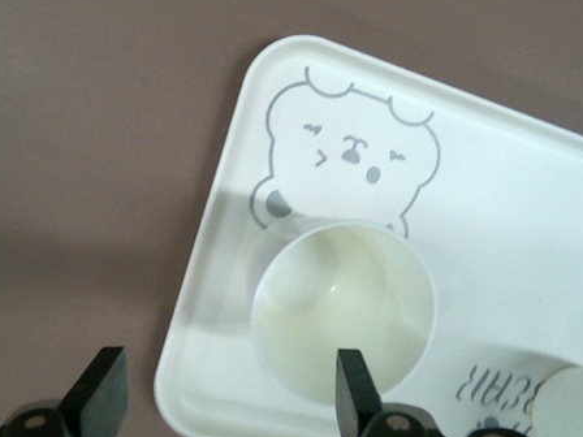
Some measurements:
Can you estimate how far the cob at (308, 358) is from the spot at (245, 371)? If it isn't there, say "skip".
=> skip
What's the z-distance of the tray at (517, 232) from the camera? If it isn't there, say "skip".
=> 12.0 inches.
